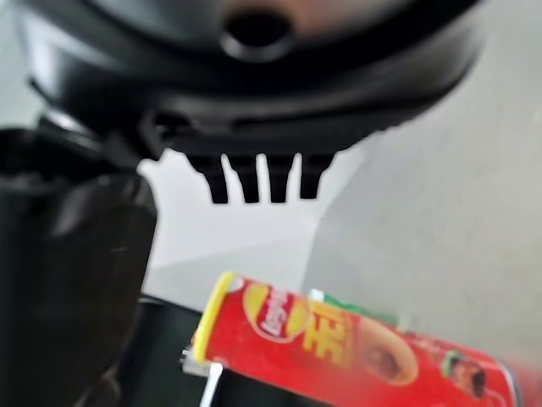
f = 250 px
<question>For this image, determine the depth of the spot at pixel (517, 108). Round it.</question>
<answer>10 inches</answer>
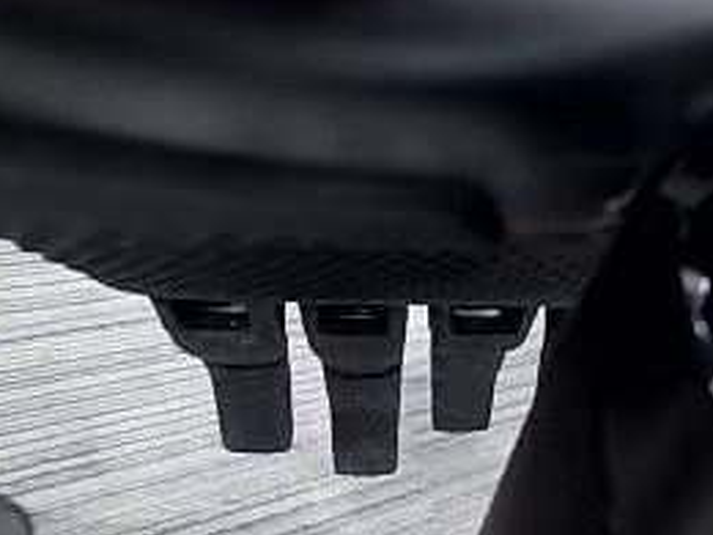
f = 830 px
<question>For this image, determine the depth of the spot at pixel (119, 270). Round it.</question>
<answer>4 inches</answer>
